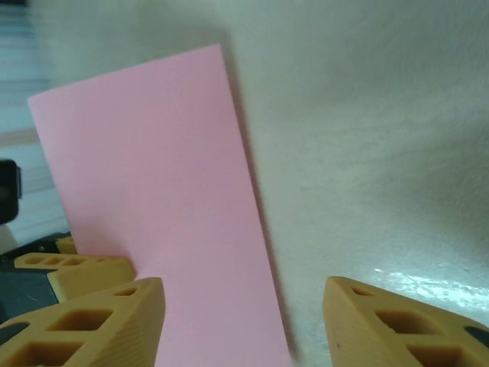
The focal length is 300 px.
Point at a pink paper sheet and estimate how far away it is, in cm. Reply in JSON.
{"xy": [141, 141], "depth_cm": 15.8}
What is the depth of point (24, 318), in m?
0.07
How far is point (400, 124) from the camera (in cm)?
10.0
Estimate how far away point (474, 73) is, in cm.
8.2
